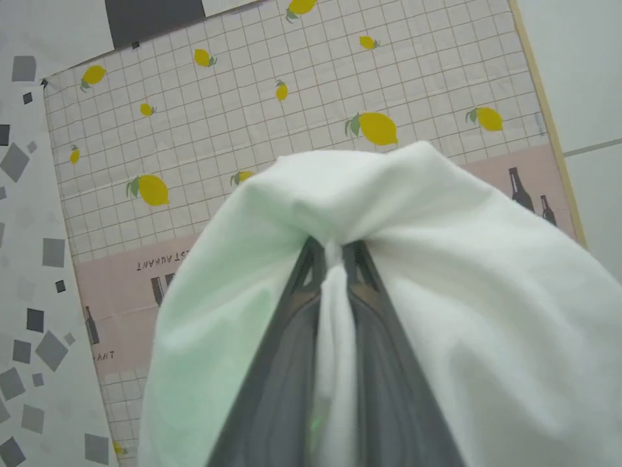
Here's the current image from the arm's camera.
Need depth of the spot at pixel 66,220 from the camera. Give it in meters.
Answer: 0.861 meters
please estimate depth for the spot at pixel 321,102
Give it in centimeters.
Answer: 75.4 centimeters
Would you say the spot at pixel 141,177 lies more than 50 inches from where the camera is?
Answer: no
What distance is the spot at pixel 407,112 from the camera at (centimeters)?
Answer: 72.5 centimeters
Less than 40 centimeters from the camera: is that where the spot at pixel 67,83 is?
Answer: no
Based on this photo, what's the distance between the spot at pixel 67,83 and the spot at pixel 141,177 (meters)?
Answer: 0.362 meters
